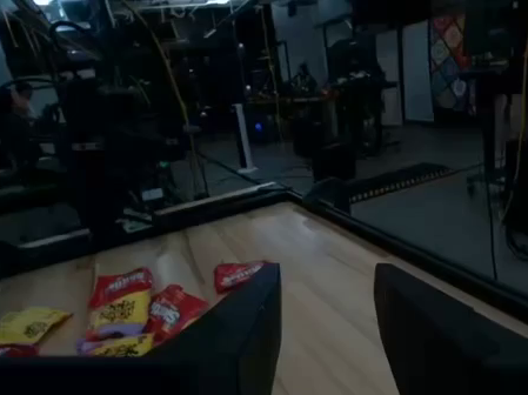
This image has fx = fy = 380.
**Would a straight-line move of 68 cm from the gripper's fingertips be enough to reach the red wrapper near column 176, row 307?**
Yes

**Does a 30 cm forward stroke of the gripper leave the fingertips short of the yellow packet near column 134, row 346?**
No

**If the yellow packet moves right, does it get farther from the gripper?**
No

